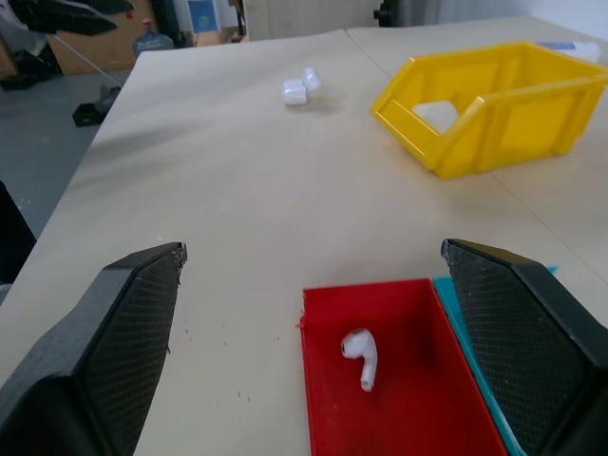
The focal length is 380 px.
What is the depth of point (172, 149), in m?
0.421
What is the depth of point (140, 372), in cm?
7.2
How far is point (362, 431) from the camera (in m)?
0.178
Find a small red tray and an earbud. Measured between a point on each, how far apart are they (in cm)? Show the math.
Small red tray: at (425, 408), depth ≈ 18.4 cm
Earbud: at (357, 344), depth ≈ 19.3 cm
Difference across the image ≈ 4.3 cm
Depth difference = 19.3 - 18.4 = 0.9 cm
Total distance = √(difference across the image² + depth difference²) = √(4.3² + 0.9²) = 4.4 cm
